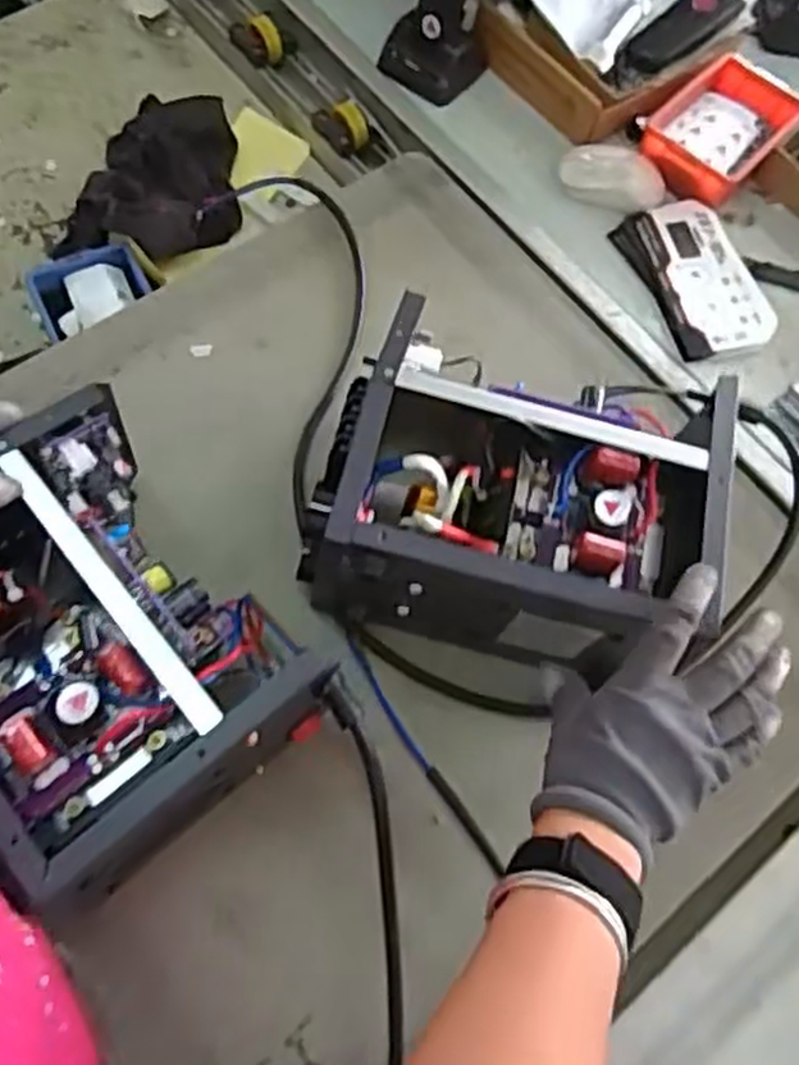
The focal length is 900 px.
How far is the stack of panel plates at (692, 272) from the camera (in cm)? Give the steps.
Endpoints: (652, 209), (743, 356)
Real size: about 15.4 cm
Size in pixels = sqrt((743 - 652)^2 + (356 - 209)^2) = 173 px
Depth = focal length * real size / size in pixels = 900 * 15.4 / 173 = 80.1 cm
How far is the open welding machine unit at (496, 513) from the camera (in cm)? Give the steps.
Endpoints: (332, 446), (726, 552)
Real size: about 27.2 cm
Size in pixels = sqrt((726 - 332)^2 + (552 - 446)^2) = 408 px
Depth = focal length * real size / size in pixels = 900 * 27.2 / 408 = 60.0 cm
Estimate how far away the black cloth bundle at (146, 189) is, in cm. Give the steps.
Endpoints: (67, 221), (242, 221)
Real size: about 17.3 cm
Size in pixels = 242 - 67 = 175 px
Depth = focal length * real size / size in pixels = 900 * 17.3 / 175 = 89.0 cm
